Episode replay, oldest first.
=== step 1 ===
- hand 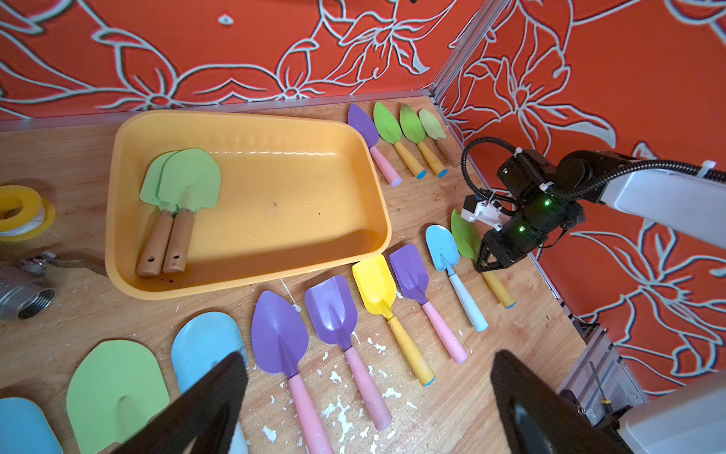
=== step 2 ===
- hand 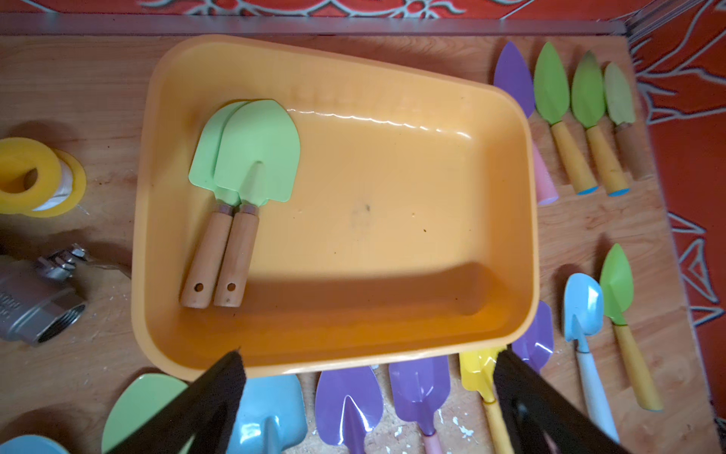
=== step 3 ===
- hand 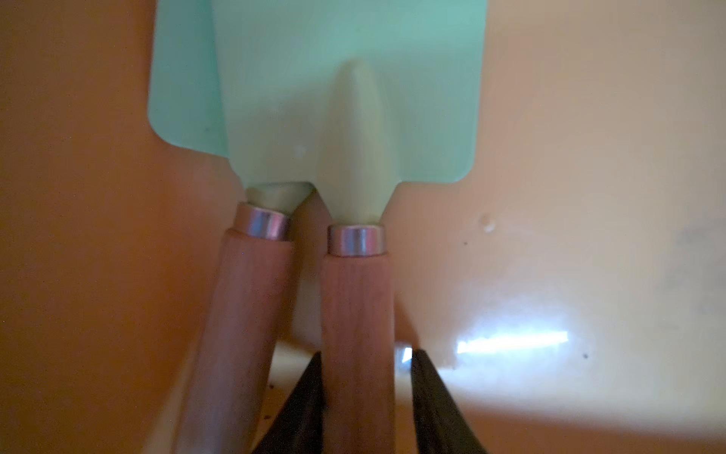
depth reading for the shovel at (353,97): 0.071 meters.
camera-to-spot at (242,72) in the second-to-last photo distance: 0.231 meters.
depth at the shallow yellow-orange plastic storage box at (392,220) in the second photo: 0.301 meters.
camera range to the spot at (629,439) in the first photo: 0.368 meters.
